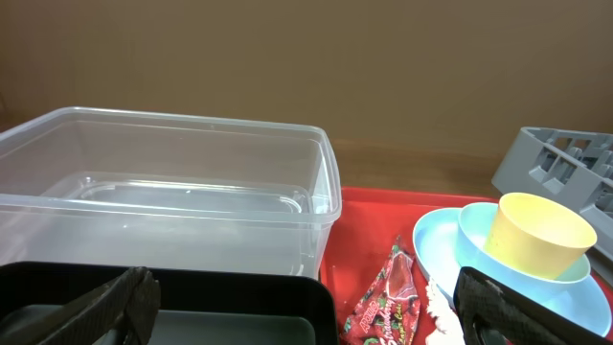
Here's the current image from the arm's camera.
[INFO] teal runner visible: NO
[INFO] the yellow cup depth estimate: 11.0 inches
